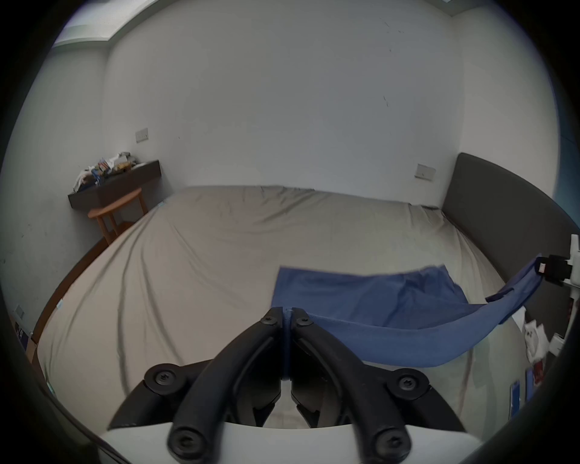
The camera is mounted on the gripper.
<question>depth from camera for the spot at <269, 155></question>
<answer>39.6 inches</answer>
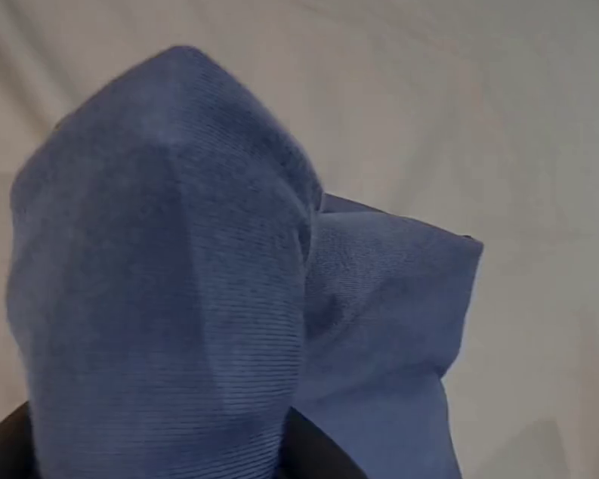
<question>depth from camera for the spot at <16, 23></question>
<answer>6.0 inches</answer>
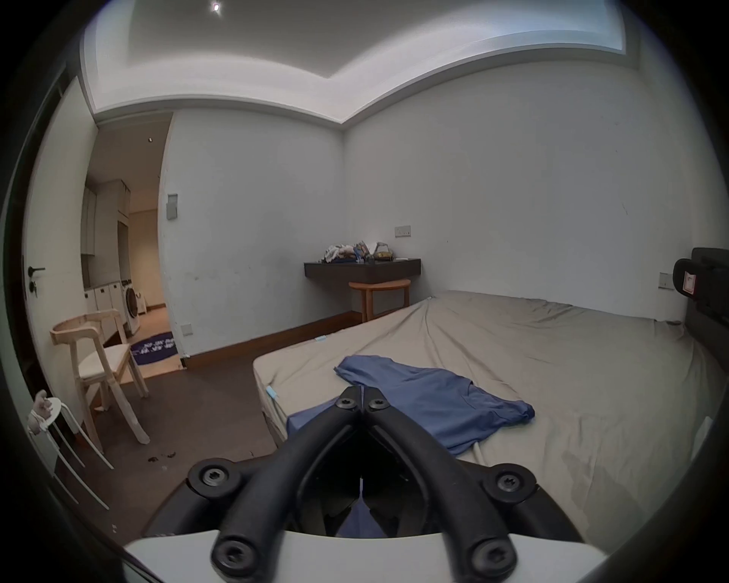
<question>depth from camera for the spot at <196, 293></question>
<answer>56.7 inches</answer>
